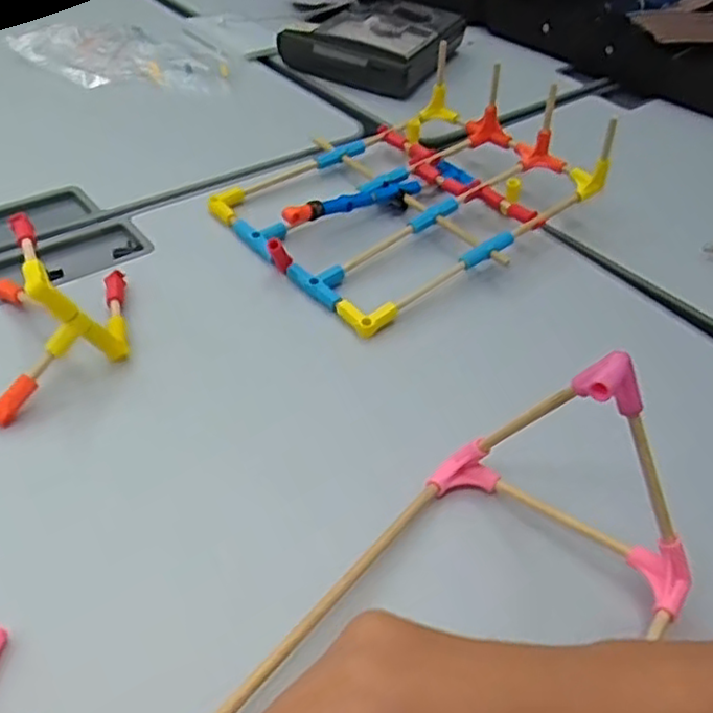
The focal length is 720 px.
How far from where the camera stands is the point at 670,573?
286mm

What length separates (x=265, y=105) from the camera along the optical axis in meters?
0.619

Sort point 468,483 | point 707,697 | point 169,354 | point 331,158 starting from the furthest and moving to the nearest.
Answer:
point 331,158
point 169,354
point 468,483
point 707,697

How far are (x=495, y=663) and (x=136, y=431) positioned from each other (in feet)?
0.698

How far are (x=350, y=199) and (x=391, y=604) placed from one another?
0.266 meters

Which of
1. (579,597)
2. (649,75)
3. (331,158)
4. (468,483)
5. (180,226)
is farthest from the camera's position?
(649,75)

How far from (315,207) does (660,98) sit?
1.397ft

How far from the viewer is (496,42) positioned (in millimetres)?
750

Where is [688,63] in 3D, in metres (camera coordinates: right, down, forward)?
(0.322, -0.284, 0.703)

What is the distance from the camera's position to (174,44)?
26.49 inches

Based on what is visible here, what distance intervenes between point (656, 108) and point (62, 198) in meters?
0.526

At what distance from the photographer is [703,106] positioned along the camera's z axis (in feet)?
2.204

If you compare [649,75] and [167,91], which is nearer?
[167,91]

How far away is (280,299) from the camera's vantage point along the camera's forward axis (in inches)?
16.54

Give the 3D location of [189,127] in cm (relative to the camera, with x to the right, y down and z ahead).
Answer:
(-14.2, -19.6, 62.0)

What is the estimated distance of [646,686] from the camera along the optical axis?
20.3 cm

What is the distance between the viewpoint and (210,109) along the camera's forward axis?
24.32 inches

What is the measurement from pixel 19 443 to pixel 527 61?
0.617m

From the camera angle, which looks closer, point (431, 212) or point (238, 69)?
point (431, 212)

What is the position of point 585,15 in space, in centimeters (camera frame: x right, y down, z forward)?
(22.8, -33.8, 71.9)

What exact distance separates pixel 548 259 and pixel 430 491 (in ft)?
0.666

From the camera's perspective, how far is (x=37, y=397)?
347 millimetres

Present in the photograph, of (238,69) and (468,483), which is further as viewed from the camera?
(238,69)
